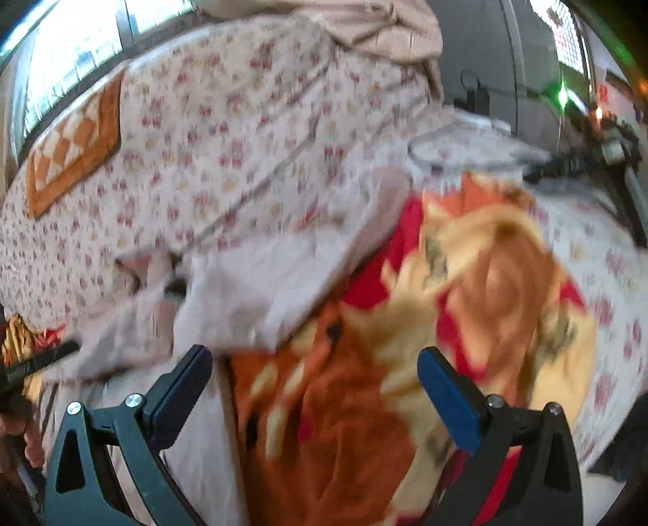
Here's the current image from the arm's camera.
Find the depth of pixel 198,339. 18.3 cm
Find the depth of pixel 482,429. 5.3 cm
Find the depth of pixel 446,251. 18.8 cm
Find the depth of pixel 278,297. 20.9 cm
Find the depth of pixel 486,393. 12.3 cm
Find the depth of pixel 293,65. 37.0 cm
